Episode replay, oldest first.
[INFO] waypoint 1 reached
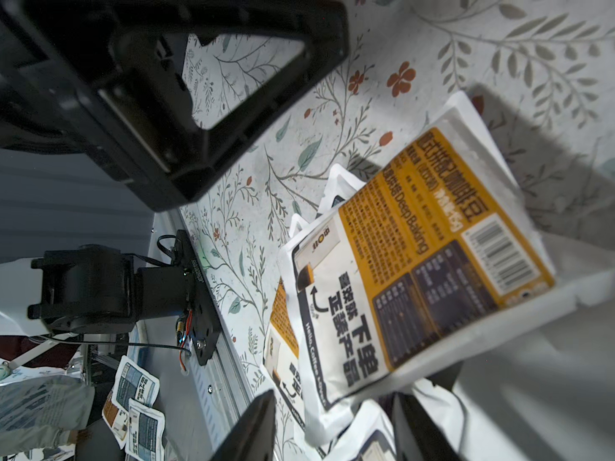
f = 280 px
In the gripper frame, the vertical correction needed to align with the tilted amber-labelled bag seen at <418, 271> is 39 mm up.
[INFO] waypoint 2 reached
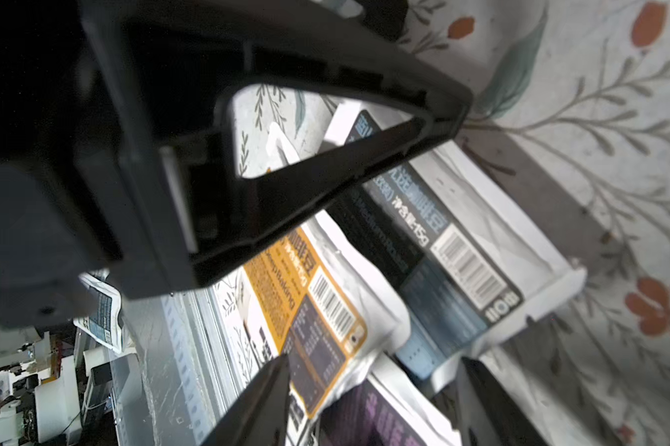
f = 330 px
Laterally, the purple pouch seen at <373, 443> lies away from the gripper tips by 2 mm to the left.
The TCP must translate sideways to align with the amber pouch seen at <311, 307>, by 24 mm to the left.
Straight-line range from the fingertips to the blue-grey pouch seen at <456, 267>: 37 mm.
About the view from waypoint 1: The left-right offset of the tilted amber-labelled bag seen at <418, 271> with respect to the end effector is 26 mm to the right.
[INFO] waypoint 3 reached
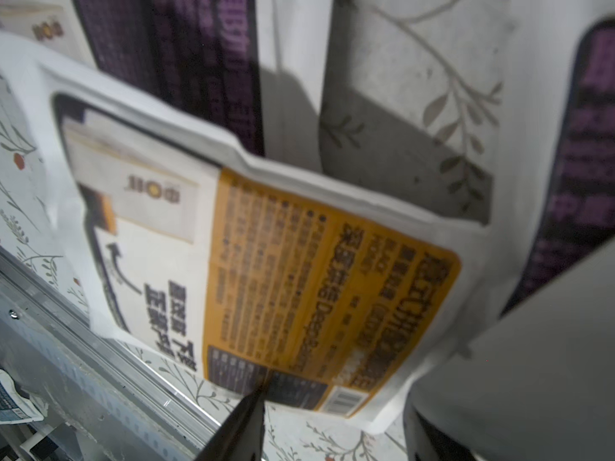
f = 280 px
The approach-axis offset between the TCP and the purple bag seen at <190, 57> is 16 mm.
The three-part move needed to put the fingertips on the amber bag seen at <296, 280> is 10 mm to the left, 51 mm up and 6 mm back.
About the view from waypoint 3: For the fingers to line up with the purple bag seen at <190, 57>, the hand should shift 35 mm to the left.
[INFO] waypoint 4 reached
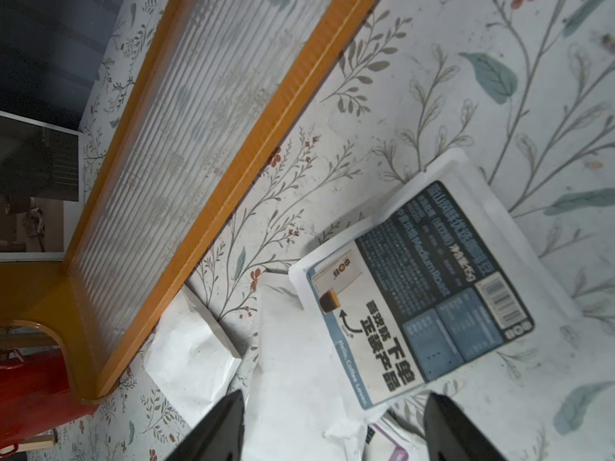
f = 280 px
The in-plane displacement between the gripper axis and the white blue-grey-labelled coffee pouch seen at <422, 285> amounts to 42 mm to the right and 8 mm up.
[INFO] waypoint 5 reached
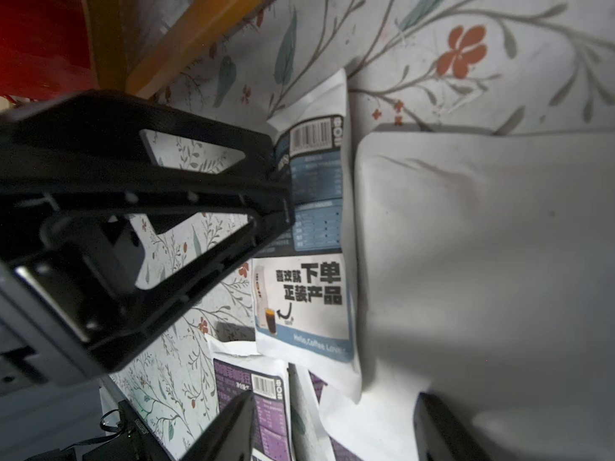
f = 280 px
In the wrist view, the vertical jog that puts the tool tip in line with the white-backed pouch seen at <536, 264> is 46 mm up.
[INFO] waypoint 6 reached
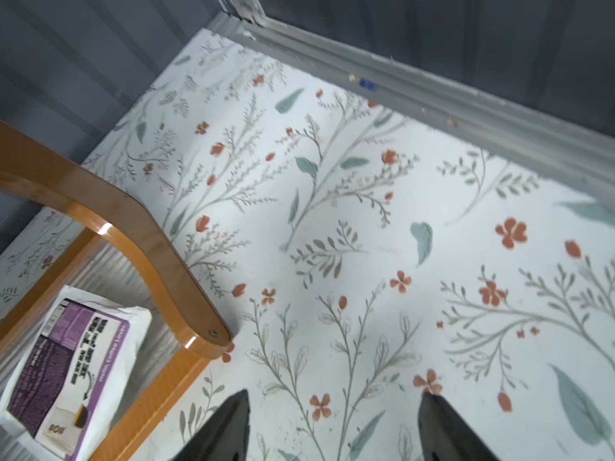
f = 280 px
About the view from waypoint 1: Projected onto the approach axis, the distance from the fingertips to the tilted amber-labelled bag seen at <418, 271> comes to 20 mm.
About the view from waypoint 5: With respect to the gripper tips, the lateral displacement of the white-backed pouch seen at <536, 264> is 60 mm to the right.
